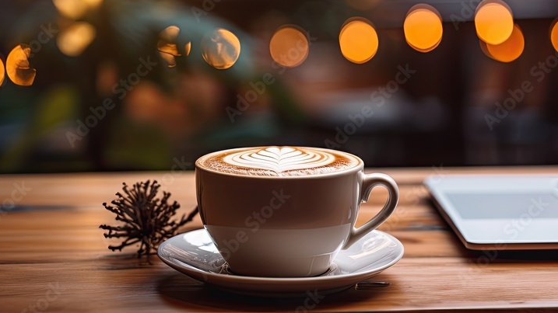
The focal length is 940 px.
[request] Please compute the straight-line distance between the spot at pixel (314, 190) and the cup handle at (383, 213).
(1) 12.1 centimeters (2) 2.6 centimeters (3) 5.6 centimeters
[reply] 3
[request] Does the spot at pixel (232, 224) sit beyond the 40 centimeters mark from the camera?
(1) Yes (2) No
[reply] 1
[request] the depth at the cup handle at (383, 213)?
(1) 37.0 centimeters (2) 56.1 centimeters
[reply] 2
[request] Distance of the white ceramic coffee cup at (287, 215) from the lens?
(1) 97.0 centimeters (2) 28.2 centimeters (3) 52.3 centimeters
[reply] 3
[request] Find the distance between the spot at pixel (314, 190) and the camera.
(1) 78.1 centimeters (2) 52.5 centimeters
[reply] 2
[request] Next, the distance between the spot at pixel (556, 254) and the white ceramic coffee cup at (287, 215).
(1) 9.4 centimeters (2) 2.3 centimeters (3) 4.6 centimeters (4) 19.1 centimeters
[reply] 4
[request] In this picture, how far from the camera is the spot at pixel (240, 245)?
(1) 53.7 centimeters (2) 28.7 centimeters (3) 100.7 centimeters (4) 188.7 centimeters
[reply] 1
